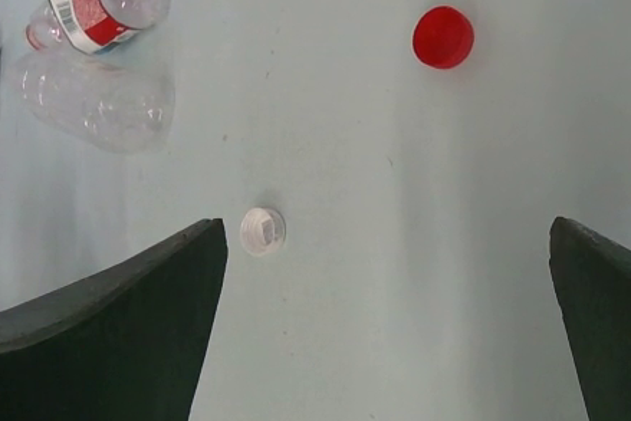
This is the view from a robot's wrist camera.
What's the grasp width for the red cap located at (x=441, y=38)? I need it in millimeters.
Approx. 33 millimeters
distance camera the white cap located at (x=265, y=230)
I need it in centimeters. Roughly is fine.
Approx. 37 centimeters
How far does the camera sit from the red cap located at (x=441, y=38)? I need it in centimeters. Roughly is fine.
Approx. 30 centimeters
